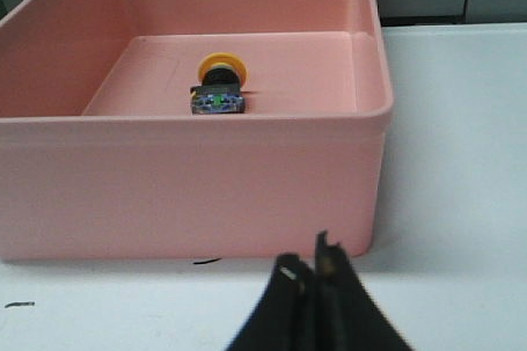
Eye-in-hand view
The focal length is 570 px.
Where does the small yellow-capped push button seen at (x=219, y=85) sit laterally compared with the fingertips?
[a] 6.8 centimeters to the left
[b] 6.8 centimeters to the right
a
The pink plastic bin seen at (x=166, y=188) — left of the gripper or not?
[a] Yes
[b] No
a
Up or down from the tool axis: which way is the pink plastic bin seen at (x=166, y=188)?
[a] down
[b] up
a
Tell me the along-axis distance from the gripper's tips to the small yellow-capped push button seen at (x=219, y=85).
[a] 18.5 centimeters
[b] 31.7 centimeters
b
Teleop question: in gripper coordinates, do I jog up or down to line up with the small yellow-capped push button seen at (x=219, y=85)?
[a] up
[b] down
b
